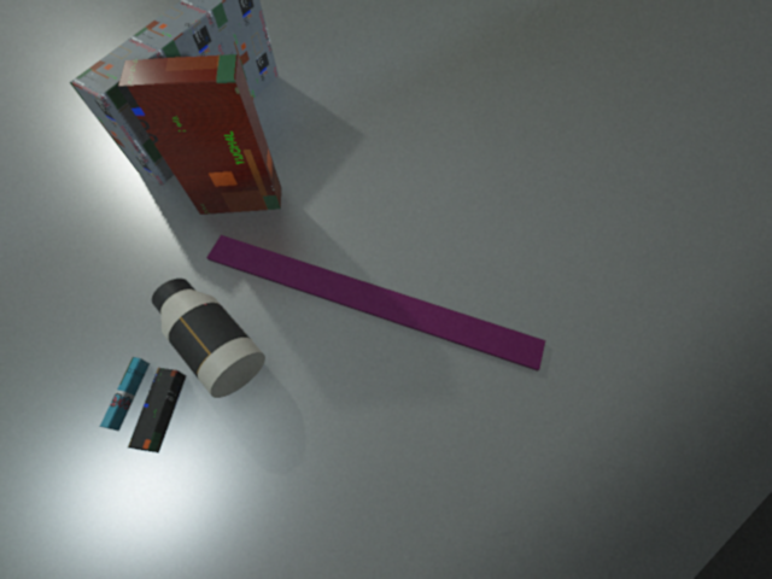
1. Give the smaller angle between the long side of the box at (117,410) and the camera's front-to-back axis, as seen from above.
~11 degrees.
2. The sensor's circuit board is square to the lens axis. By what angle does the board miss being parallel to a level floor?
~26 degrees.
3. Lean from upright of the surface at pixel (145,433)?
~89 degrees.
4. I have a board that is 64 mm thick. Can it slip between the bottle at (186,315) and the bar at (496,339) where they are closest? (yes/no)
No.
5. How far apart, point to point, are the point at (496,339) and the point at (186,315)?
~226 mm.
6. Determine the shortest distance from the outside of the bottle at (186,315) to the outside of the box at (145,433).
~8 mm.
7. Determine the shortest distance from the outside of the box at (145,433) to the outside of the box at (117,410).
~16 mm.
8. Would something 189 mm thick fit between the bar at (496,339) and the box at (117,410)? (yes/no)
No.
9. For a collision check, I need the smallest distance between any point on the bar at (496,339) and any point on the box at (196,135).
~26 mm.
